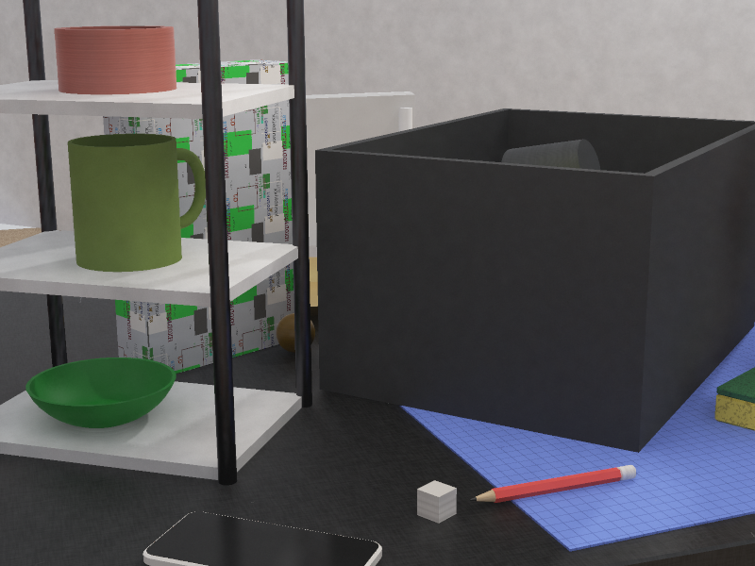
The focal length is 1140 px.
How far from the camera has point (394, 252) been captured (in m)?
0.975

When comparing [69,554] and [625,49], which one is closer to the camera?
[69,554]

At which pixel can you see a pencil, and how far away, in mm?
(557, 484), 827 mm

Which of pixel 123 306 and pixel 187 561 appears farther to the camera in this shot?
pixel 123 306

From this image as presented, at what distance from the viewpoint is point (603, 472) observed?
842 millimetres

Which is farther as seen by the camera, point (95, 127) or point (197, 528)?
point (95, 127)

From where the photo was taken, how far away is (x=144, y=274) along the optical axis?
0.878m

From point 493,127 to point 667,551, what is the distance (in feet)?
2.108

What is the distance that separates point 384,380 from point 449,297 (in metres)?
0.106

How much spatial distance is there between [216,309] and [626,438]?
34.0 centimetres

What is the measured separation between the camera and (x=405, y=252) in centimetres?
97.0

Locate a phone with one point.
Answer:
(254,545)

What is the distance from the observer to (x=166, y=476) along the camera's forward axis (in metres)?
0.866

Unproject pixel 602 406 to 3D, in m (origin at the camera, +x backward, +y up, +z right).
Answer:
(-0.908, -0.098, 0.179)

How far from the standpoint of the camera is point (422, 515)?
0.798 m

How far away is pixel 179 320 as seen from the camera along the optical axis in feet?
3.570

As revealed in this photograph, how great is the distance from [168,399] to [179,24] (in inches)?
151.53

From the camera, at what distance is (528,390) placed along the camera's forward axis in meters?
0.939

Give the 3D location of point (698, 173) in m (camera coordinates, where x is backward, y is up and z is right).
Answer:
(-0.957, 0.092, 0.269)
